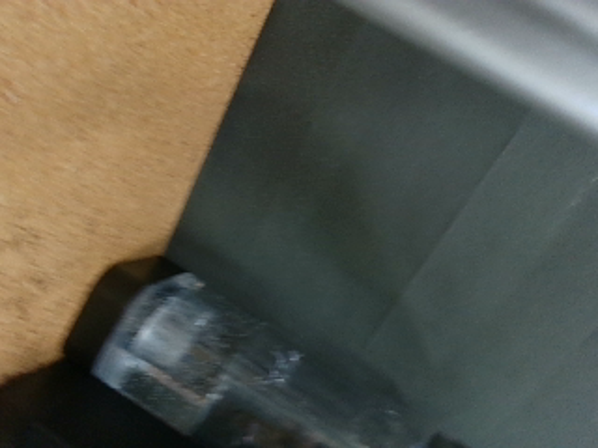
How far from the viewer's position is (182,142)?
0.410 meters

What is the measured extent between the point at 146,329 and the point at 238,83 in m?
0.199

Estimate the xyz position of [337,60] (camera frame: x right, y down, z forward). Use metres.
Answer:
(0.021, -0.117, 0.417)

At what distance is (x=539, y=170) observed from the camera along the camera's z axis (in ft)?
1.307

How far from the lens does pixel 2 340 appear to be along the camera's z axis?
32.6 cm

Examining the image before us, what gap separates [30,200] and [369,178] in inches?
9.55

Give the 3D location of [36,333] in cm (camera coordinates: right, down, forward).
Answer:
(-17.0, 7.0, 36.1)

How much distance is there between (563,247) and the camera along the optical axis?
0.408 meters

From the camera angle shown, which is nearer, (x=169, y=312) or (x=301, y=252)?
(x=169, y=312)

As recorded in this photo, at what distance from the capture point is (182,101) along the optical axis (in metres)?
0.372

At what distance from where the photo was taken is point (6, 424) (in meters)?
0.336

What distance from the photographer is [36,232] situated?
0.976ft

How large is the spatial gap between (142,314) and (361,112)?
0.218 metres

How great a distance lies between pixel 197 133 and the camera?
1.403 feet

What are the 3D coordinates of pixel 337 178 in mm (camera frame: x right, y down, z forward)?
(23, -34, 446)

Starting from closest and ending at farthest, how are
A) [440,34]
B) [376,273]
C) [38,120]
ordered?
[440,34] < [38,120] < [376,273]

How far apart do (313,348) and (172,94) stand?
0.861 ft

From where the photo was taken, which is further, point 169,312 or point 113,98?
point 169,312

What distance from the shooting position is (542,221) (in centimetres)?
40.7

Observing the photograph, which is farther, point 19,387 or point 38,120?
point 19,387

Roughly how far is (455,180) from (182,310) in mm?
226

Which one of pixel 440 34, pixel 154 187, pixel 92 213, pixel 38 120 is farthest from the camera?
pixel 154 187

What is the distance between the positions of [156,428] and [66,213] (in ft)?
0.573
